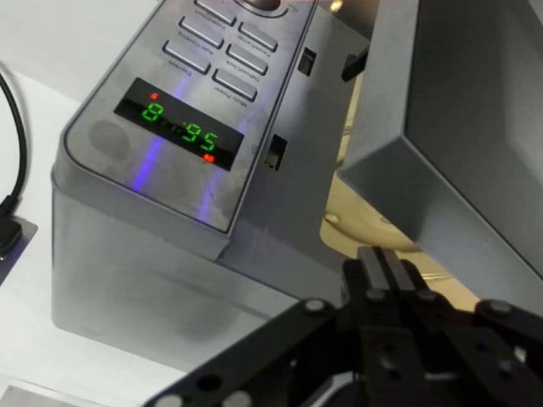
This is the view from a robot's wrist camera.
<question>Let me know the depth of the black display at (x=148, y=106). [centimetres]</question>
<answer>19.1 centimeters</answer>
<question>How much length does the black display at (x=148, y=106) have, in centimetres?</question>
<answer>5.5 centimeters</answer>
